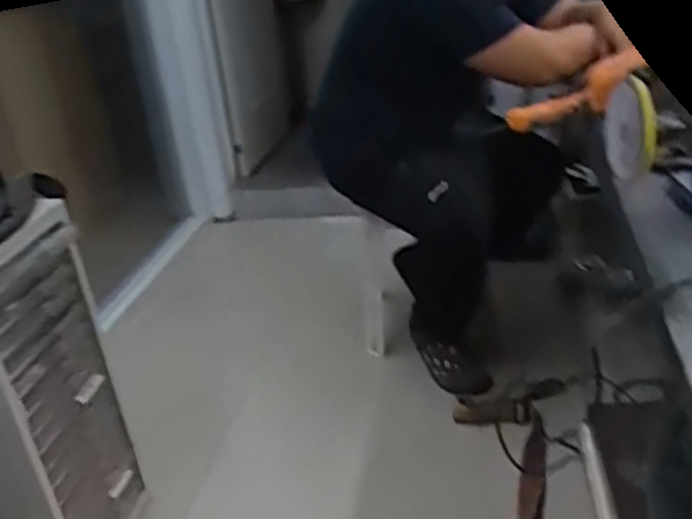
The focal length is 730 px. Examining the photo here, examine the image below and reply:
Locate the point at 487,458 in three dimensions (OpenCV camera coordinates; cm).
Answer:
(29.0, 40.8, 150.2)

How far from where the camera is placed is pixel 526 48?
1.509m

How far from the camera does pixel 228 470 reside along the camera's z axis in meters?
1.673

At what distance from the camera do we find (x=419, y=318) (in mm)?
2005

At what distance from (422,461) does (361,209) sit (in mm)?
727

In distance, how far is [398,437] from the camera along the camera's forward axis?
1.631 meters

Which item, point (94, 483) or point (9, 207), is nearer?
point (9, 207)

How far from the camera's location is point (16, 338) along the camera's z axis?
1.189 m

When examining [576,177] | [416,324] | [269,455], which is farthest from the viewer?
[576,177]

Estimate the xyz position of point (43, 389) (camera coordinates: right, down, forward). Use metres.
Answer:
(-0.527, 0.227, 1.277)

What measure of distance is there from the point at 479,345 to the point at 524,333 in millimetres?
121

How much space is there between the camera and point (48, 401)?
4.257ft

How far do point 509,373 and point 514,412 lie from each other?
0.134 m

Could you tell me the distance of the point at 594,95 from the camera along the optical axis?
1231 millimetres

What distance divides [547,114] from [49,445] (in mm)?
1037

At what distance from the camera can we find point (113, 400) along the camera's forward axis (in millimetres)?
1445

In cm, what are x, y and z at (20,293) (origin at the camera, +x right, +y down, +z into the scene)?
(-53.2, 5.6, 119.7)

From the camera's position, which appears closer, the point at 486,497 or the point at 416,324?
the point at 486,497

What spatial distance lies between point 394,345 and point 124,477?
960 mm

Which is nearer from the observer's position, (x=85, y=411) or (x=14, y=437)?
(x=14, y=437)

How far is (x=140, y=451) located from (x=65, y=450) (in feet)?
0.630

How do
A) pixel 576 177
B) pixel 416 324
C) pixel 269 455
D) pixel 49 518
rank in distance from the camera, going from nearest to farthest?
pixel 49 518, pixel 269 455, pixel 416 324, pixel 576 177

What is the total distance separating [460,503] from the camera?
4.871ft
